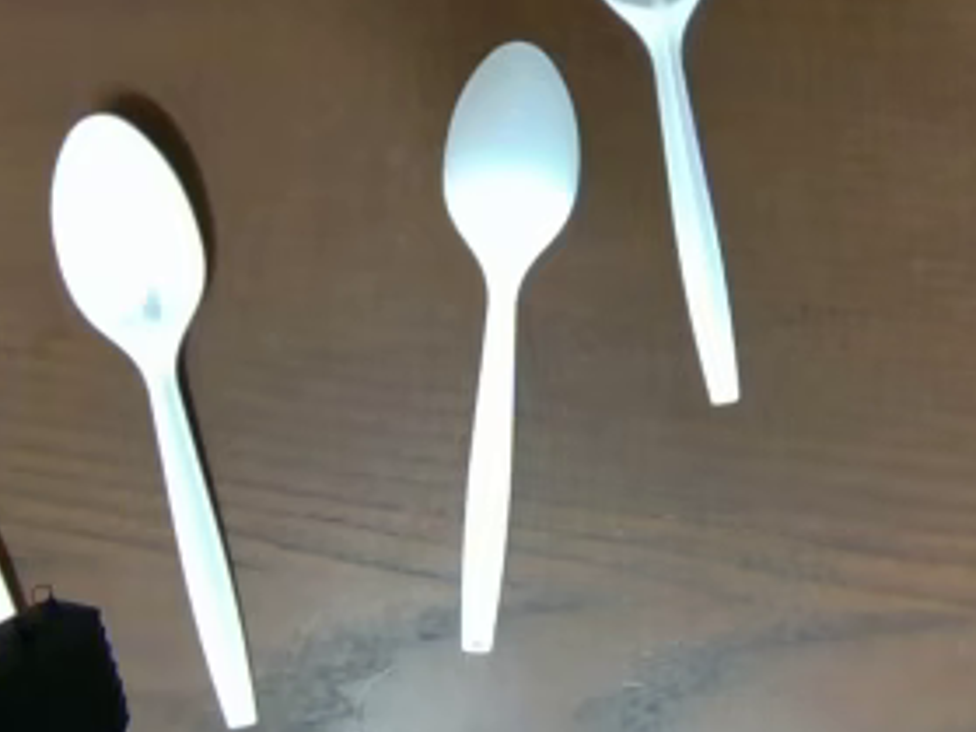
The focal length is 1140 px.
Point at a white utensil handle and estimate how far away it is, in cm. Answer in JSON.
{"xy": [208, 565], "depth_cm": 30.9}
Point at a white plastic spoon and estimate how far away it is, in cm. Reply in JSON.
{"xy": [508, 145], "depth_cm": 31.6}
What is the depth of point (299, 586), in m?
0.312
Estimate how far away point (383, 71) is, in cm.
31.9
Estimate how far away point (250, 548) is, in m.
0.312
